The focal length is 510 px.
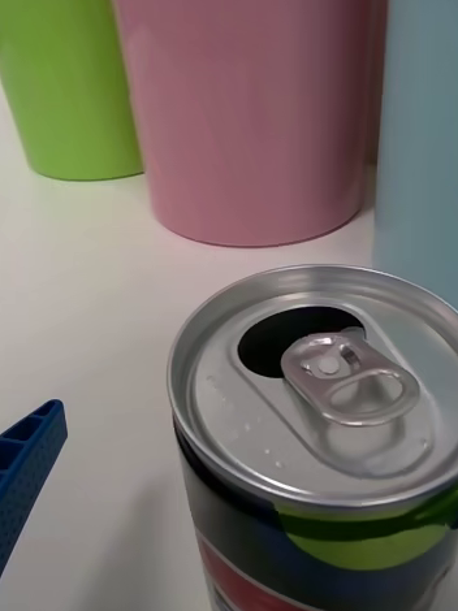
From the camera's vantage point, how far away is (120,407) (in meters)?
0.218

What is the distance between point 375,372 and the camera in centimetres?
8.3

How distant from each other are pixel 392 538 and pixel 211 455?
0.087 ft

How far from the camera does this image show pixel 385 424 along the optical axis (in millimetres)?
76

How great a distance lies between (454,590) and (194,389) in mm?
120

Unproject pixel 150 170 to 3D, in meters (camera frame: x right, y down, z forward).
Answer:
(-0.050, -0.085, 0.320)

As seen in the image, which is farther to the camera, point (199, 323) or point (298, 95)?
point (298, 95)

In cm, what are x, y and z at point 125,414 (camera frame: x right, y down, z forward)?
(-4.2, 4.4, 21.4)

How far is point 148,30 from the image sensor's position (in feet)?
0.820

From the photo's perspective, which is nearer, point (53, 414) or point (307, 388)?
point (307, 388)

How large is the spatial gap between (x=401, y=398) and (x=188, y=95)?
0.227m

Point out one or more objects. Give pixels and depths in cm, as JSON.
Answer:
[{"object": "can", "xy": [335, 456], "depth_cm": 7.2}]

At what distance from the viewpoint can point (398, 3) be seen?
184 millimetres

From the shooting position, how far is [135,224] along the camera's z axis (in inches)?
13.49

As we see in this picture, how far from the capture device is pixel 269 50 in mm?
238

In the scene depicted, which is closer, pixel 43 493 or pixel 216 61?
pixel 43 493

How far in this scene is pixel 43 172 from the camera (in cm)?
41.6

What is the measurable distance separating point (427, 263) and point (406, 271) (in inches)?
0.60
